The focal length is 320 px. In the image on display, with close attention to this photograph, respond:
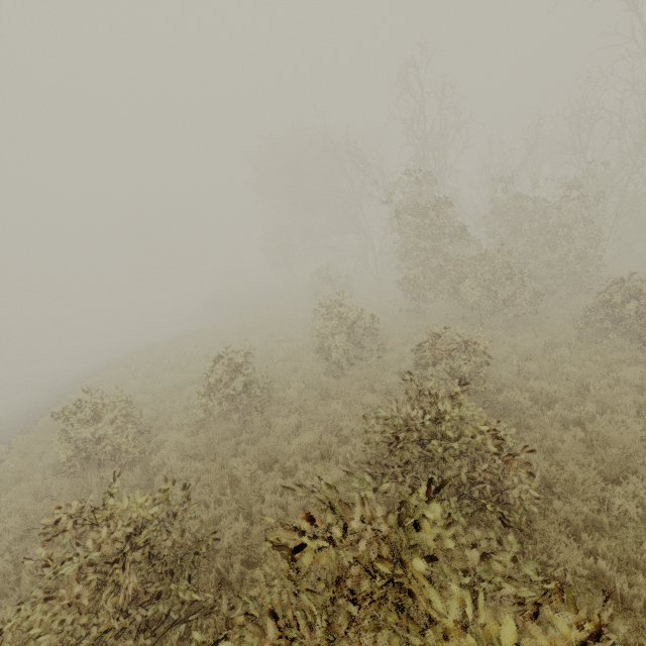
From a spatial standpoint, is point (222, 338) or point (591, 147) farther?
point (591, 147)

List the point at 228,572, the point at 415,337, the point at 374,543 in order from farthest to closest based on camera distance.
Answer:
1. the point at 415,337
2. the point at 228,572
3. the point at 374,543

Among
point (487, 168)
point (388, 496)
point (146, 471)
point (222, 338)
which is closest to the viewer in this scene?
point (388, 496)

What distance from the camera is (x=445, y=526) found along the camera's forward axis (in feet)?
10.6

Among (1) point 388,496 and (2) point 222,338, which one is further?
(2) point 222,338

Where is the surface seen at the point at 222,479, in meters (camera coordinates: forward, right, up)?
(6.74, -2.10, -3.27)

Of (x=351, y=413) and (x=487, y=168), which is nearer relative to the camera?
(x=351, y=413)

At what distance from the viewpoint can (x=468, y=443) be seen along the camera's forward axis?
13.3 feet

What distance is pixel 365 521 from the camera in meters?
2.23

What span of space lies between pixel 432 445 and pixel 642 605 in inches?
108

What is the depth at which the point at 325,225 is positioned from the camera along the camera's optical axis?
2977 cm

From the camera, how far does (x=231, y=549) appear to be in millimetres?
5230

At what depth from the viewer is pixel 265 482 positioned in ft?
20.9

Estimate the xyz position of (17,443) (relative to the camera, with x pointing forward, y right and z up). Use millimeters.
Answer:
(9914, -9372, -3702)

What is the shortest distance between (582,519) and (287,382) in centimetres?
789

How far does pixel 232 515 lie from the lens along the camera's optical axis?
579 centimetres

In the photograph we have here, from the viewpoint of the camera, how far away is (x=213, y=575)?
4.74 metres

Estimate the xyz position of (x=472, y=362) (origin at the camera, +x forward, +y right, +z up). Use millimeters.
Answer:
(7477, 3470, -923)

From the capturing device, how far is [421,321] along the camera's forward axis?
45.1 ft

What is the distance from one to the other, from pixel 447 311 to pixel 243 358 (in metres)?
10.1
